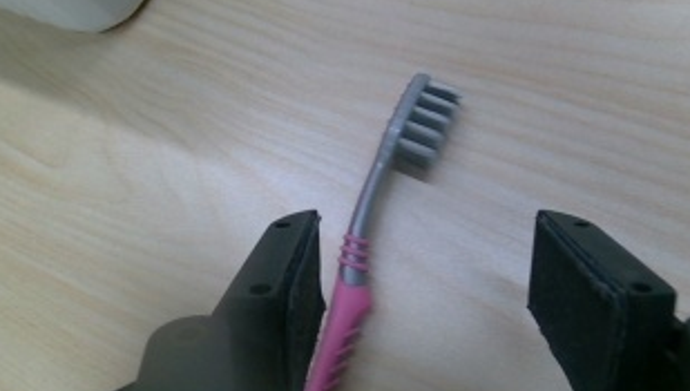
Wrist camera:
pixel [324, 3] camera range	18 cm
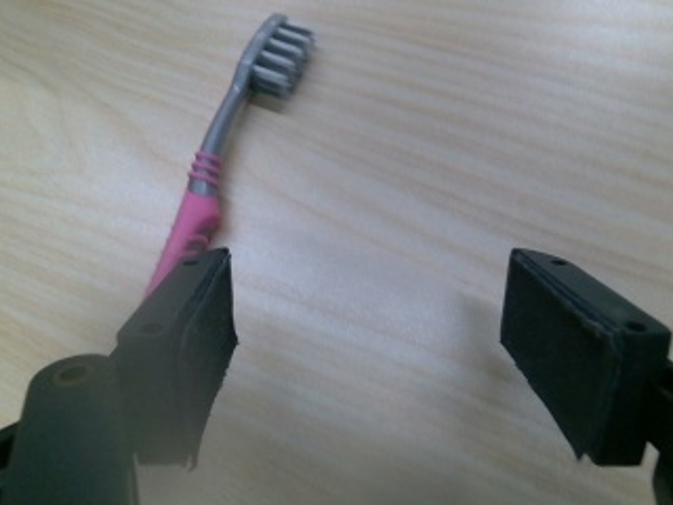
pixel [659, 137] camera range	14 cm
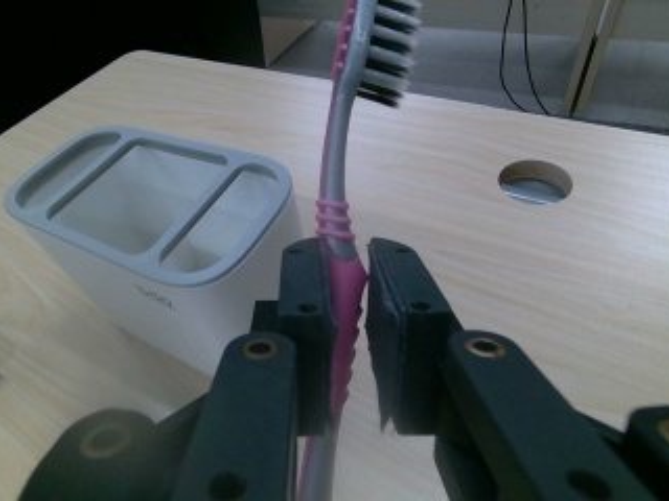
pixel [414, 130] camera range	41 cm
